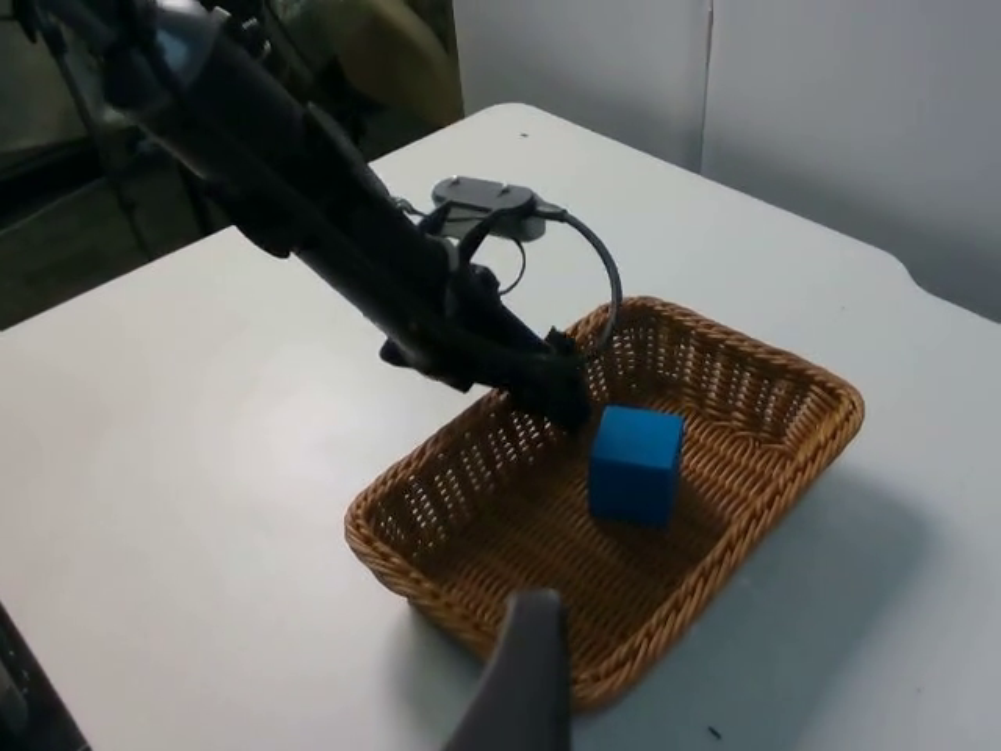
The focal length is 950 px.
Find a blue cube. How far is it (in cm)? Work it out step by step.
Position in the image: (634, 470)
Opposite edges: (628, 521), (641, 411)
Apparent size = sqrt((641 - 628)**2 + (521 - 411)**2) = 111 px
True size ~ 7.0 cm
Depth = focal length * true size / apparent size = 950 * 7.0 / 111 = 59.9 cm
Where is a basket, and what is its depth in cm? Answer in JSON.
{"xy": [477, 520], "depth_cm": 61.7}
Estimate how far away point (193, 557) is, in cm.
62.0
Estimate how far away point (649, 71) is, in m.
1.014
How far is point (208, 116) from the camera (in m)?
0.396
